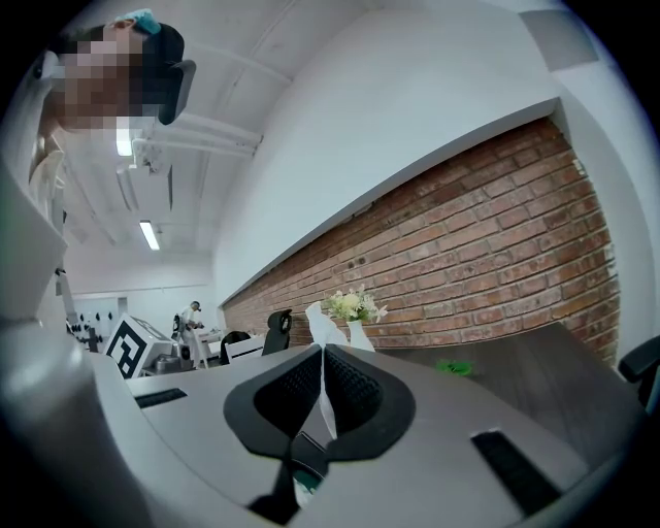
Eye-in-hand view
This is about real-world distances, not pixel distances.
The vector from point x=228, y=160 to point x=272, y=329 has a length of 2.27 meters.
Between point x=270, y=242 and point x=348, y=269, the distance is 0.67 meters.
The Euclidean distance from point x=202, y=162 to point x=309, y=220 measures 2.18 meters.
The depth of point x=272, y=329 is 1.11 meters.
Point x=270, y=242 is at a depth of 1.16 meters.
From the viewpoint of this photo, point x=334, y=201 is 0.70 meters away.
